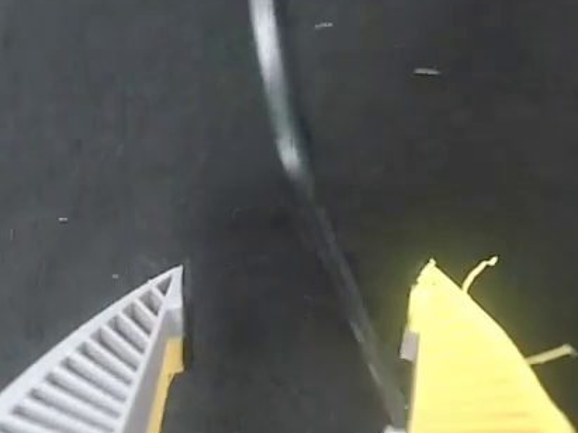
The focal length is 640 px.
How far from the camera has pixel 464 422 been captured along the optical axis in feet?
0.295

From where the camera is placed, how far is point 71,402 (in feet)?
0.298

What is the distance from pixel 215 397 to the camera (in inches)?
6.06

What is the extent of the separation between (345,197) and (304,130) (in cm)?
1.9

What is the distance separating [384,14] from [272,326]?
8.1 cm

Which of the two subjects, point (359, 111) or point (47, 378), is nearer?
point (47, 378)

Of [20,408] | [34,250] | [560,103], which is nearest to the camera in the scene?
[20,408]

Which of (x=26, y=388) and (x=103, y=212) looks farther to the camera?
(x=103, y=212)

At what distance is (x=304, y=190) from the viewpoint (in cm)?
15.6

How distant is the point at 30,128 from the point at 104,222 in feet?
0.090

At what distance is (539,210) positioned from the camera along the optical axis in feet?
0.546

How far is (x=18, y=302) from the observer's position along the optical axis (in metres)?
0.144

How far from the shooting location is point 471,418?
0.091 metres

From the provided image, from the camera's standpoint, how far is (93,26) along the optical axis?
0.146 m

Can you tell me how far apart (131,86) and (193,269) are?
0.045 m

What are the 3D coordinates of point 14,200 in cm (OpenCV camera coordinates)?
(-6.3, -0.4, 14.3)

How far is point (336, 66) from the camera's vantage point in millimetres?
156

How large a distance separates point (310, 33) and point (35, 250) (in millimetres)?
83

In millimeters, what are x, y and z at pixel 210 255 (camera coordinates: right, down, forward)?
(-19, 9, 152)

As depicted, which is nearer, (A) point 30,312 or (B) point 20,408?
(B) point 20,408

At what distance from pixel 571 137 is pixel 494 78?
0.025m

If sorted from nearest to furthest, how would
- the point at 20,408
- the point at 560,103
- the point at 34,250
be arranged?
the point at 20,408
the point at 34,250
the point at 560,103

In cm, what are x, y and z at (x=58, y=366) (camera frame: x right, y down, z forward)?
(-3.5, 2.3, 9.7)
